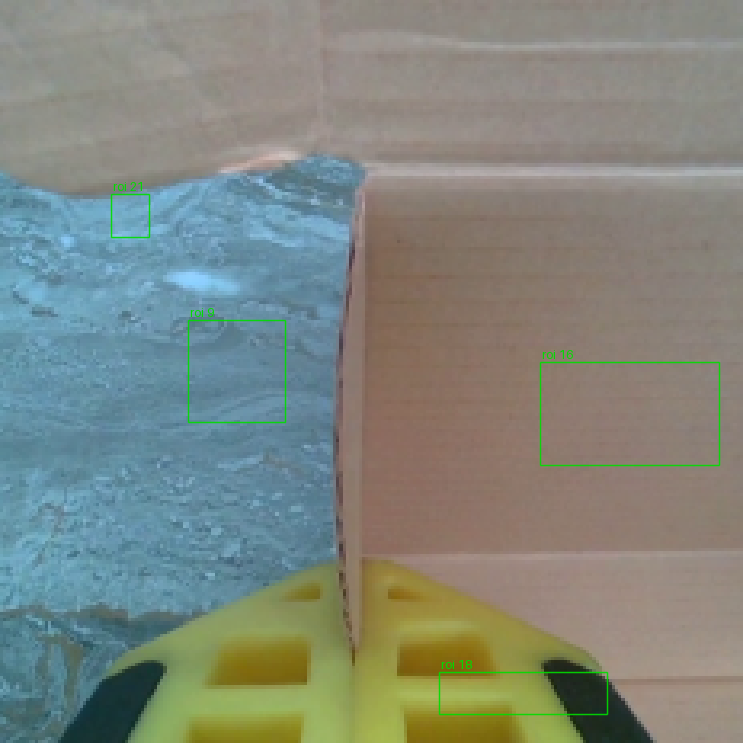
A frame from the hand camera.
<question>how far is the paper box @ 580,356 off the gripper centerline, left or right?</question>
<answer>3.5 cm right</answer>
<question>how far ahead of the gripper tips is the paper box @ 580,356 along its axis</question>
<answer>1.6 cm</answer>
